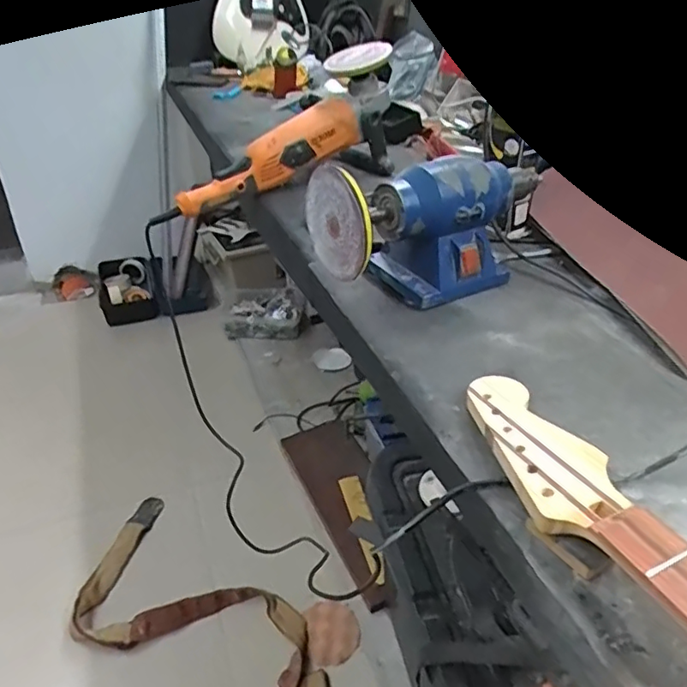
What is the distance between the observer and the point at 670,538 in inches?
14.19

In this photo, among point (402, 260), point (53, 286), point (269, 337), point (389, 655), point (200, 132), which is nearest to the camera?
point (402, 260)

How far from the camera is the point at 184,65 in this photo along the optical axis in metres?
2.072

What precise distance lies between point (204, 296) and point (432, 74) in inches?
51.42

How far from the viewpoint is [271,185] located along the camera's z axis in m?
1.024

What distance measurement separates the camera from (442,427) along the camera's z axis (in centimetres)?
50.2

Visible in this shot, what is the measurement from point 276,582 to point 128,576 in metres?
0.321

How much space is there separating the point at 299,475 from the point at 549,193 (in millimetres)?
922

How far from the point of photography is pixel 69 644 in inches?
43.24

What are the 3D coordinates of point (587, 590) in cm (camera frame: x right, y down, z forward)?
(15.8, 16.0, 37.4)

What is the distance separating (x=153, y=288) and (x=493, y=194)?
1.788 metres

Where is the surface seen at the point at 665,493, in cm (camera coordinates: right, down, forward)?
(24.5, 11.4, 43.8)

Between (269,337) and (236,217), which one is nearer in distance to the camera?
(269,337)

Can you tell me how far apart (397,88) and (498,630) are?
51.38 inches

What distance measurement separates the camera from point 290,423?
1.617 meters

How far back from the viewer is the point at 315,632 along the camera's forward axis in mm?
1142

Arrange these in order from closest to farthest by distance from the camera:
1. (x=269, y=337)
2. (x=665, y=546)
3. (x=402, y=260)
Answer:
(x=665, y=546)
(x=402, y=260)
(x=269, y=337)

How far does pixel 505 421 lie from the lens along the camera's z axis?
48.1 centimetres

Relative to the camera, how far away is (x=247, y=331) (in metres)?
1.961

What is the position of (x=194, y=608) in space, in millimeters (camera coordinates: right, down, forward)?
(-294, 525, 1140)

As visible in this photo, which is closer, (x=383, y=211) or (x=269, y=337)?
(x=383, y=211)

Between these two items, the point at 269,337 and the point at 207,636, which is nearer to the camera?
the point at 207,636

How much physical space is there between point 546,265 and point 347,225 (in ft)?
1.052
